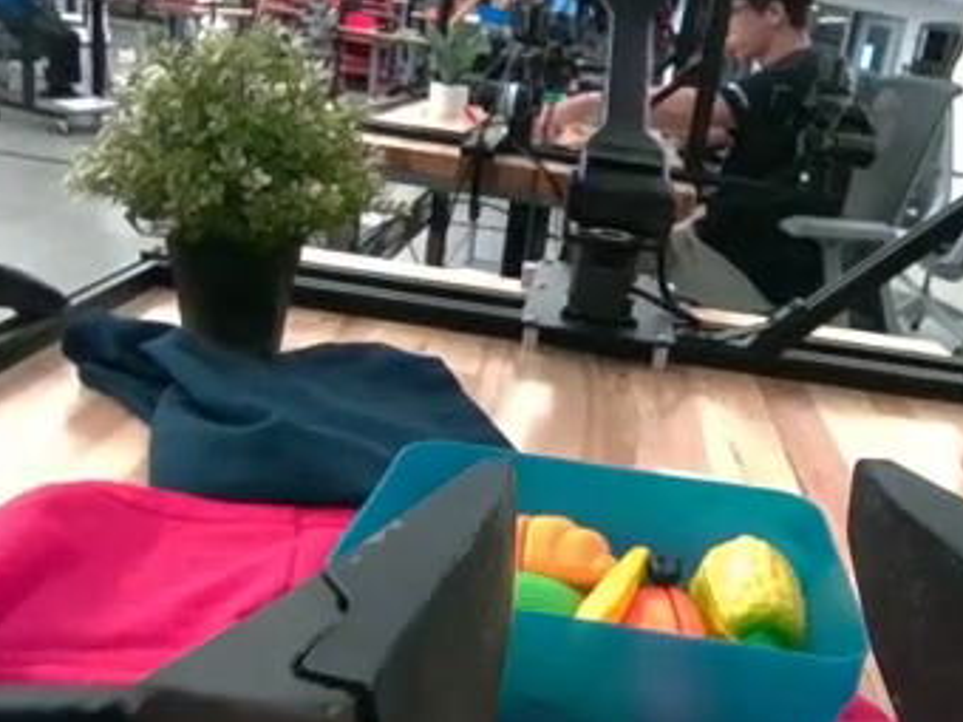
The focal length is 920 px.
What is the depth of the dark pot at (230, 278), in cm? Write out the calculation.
True span: about 6.9 cm
Edges: (180, 295), (287, 300)
Span in pixels = sqrt((287 - 180)^2 + (300 - 295)^2) = 107 px
Distance from the camera = focal length * true span / span in pixels = 920 * 6.9 / 107 = 59.3 cm
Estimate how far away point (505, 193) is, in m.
1.77
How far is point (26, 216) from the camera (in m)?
3.77
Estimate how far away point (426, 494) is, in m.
0.40
